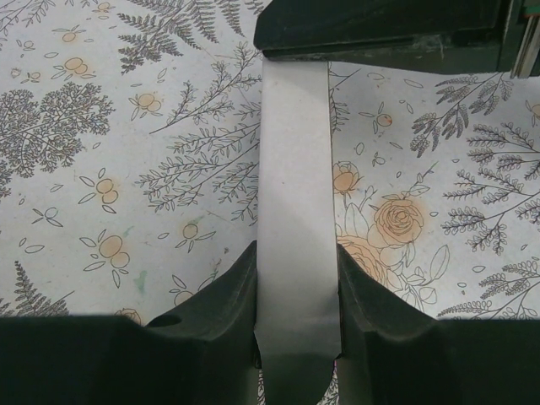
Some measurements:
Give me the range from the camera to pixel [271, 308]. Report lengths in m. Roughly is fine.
approximately 0.10 meters
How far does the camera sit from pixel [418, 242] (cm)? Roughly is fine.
approximately 19 centimeters
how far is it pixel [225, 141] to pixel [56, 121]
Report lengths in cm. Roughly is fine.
approximately 11 centimeters
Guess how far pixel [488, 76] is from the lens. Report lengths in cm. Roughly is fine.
approximately 22 centimeters
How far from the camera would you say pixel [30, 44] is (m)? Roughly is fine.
approximately 0.26 meters
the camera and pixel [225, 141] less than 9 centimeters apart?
no
